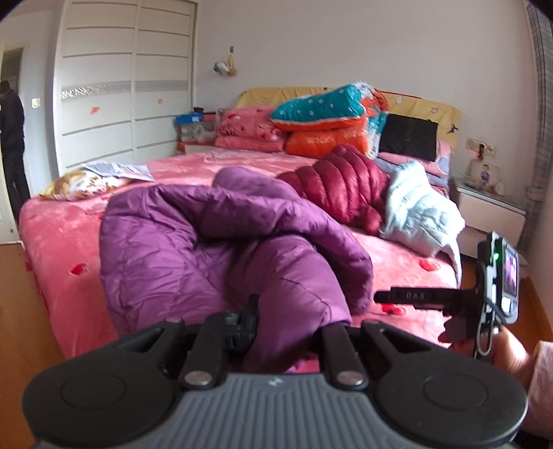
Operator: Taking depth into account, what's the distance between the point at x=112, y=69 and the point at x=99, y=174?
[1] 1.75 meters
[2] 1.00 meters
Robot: 1
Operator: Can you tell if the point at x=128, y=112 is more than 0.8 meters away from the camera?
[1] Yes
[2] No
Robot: 1
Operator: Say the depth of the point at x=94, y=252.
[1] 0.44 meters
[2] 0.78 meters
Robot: 1
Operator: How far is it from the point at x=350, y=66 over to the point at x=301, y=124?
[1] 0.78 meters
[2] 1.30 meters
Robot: 1
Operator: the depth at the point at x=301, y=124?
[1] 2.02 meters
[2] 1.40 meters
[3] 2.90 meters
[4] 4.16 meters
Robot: 2
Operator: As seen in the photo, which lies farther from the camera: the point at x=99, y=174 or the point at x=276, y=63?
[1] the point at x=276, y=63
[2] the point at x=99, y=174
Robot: 1
